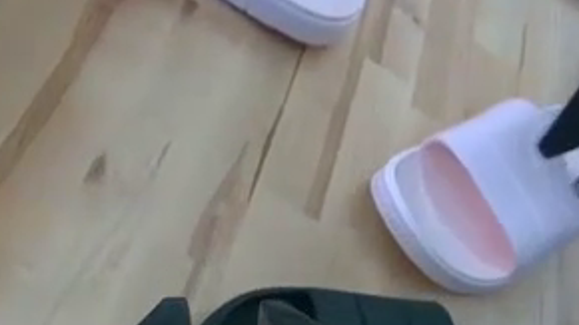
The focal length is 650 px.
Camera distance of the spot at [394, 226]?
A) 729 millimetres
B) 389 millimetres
B)
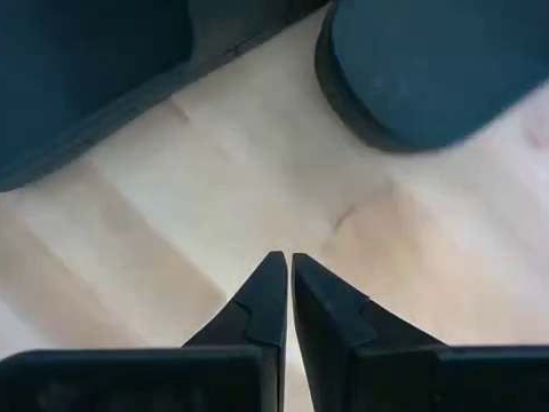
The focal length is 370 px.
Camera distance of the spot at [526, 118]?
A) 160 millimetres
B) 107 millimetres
A)
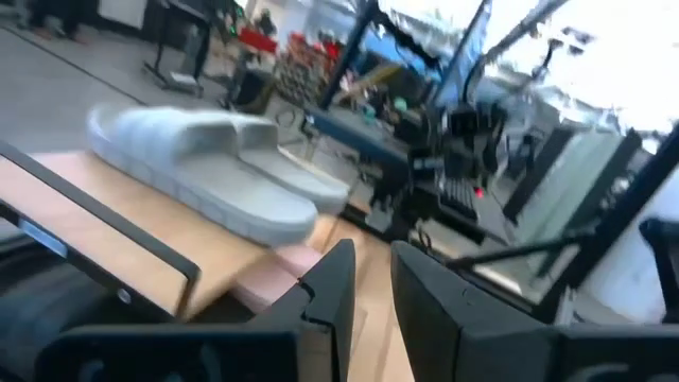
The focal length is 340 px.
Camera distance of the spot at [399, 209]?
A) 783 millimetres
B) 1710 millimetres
A)
